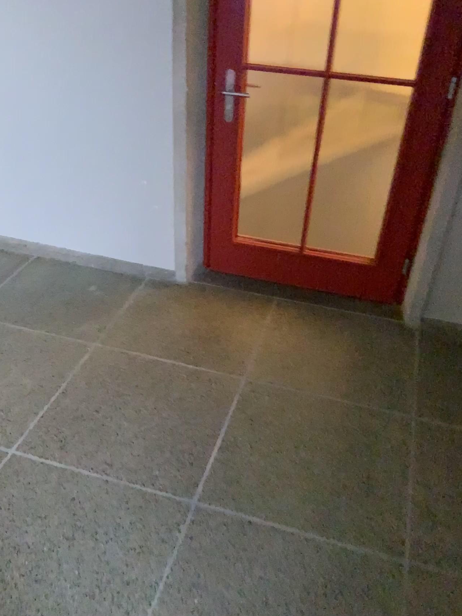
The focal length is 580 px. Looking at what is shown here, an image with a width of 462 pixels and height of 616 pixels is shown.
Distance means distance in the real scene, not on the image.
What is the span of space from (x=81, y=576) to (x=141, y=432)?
2.00 ft

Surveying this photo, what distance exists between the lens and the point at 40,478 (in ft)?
6.74

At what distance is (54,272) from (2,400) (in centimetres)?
101

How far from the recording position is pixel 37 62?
8.94 ft

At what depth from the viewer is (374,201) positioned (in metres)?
3.02

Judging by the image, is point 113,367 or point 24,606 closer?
point 24,606

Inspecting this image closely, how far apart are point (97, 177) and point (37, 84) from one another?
510 millimetres

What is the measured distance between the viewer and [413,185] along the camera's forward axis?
106 inches

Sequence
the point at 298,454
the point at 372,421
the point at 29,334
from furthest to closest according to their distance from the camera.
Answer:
1. the point at 29,334
2. the point at 372,421
3. the point at 298,454

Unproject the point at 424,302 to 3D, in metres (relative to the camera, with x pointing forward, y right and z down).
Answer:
(2.83, 0.94, -0.03)

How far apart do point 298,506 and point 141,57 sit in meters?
2.00

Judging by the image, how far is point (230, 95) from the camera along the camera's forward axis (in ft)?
8.87

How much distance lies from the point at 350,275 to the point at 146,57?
146 cm

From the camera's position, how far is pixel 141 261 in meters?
3.18

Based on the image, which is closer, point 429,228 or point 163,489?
point 163,489

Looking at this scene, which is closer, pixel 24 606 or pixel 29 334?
pixel 24 606

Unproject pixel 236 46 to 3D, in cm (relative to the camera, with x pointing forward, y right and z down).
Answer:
(257, 2, -117)

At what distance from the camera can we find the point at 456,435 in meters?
2.33

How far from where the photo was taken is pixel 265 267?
10.3ft

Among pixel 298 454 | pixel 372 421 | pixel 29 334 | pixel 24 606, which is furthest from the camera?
pixel 29 334

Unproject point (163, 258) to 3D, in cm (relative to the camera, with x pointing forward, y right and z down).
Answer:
(312, -37, -27)

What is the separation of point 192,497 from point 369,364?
3.55 ft

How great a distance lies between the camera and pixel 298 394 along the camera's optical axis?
2.48 metres
